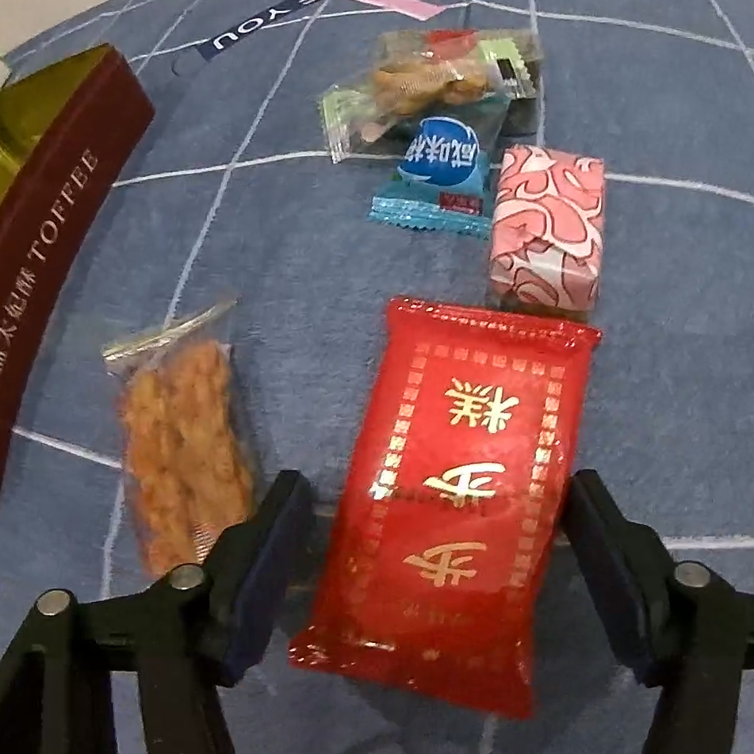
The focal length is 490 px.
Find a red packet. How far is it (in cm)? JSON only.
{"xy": [449, 507], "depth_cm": 11.2}
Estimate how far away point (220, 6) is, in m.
0.260
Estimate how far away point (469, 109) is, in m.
0.147
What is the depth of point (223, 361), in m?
0.134
